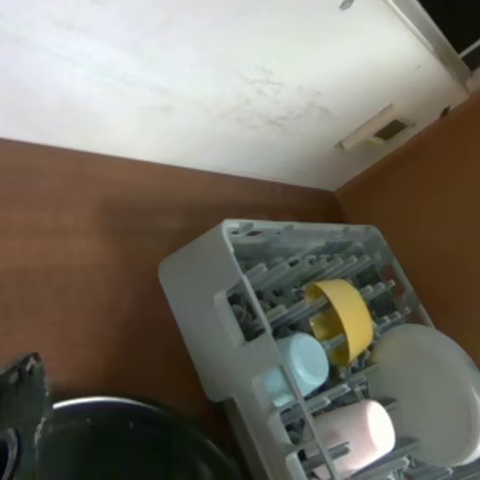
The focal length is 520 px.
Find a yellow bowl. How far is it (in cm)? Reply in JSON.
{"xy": [346, 321], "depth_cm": 65.4}
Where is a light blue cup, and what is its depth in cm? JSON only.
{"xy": [300, 350], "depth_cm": 54.6}
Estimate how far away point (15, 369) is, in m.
0.085
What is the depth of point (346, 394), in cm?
64.5
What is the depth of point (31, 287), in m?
0.461
